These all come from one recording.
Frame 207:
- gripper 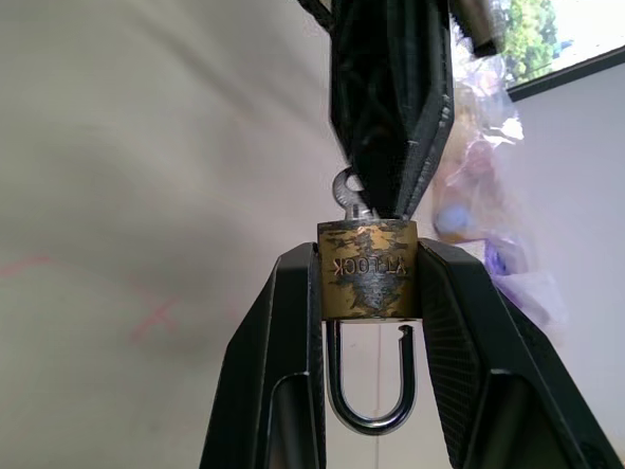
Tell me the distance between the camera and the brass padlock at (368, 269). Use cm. 9.0
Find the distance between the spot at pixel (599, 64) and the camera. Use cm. 84.6
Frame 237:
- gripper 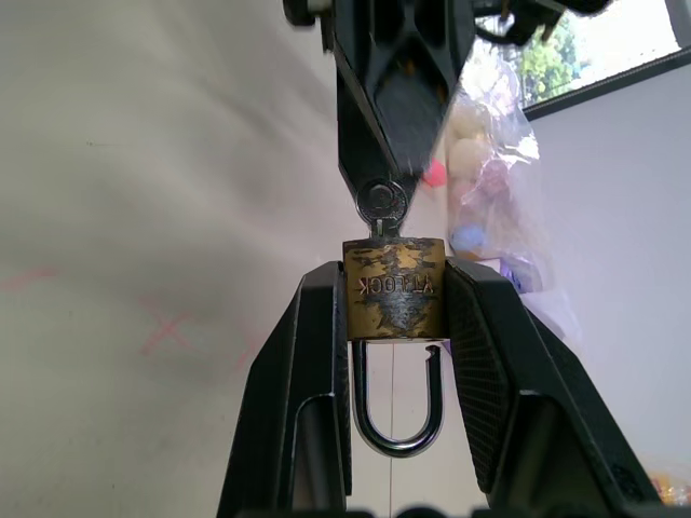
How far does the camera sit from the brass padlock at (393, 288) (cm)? 9.3
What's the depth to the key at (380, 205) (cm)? 10.5
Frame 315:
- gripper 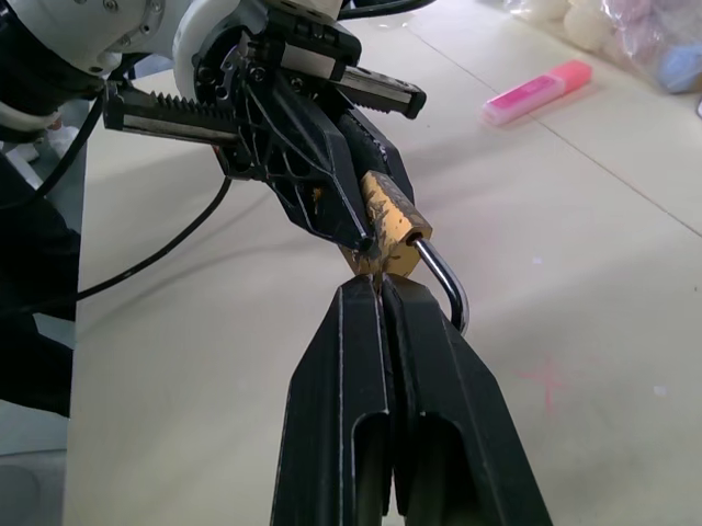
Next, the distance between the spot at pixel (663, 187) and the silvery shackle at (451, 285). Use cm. 27.2
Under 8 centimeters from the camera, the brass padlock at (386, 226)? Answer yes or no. No.
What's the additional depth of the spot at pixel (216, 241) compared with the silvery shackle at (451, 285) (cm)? 21.0
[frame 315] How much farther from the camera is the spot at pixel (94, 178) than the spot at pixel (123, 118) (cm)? 28.7
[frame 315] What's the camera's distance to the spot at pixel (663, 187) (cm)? 28.5
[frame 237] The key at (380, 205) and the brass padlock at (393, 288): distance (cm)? 2.3
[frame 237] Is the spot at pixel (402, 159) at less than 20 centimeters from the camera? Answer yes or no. Yes.
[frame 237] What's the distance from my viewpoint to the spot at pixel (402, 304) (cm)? 9.2
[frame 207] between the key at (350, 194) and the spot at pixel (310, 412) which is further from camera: key at (350, 194)
